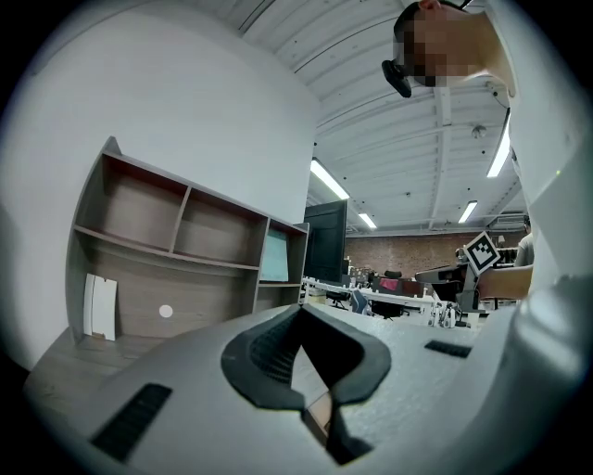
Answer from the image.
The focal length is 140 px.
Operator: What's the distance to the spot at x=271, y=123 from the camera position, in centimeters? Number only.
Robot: 73.1
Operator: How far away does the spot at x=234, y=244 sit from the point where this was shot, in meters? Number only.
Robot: 0.587
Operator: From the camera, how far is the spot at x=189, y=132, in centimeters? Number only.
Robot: 41.5
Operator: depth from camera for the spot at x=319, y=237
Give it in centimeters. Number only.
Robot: 126.0
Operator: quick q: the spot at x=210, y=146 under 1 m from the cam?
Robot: Yes
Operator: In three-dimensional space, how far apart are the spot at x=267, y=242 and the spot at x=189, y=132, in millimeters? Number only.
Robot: 601
